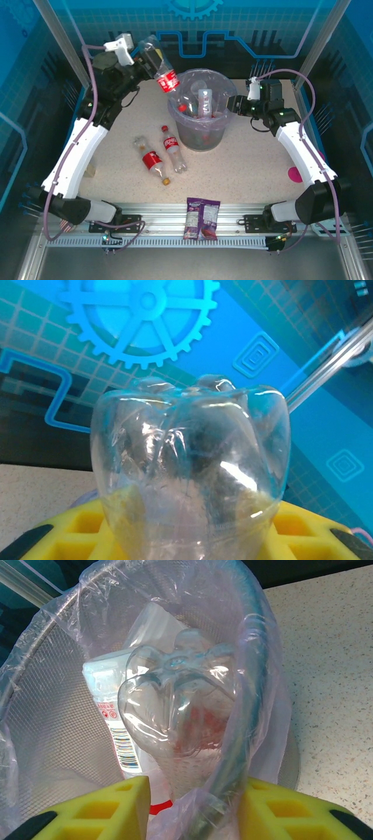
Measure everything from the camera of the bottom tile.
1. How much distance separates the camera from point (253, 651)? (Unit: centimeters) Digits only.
9.4
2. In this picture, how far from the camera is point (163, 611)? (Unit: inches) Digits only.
8.6
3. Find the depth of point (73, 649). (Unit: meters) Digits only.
0.251
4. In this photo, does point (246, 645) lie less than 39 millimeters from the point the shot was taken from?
no
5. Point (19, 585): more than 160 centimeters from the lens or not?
no
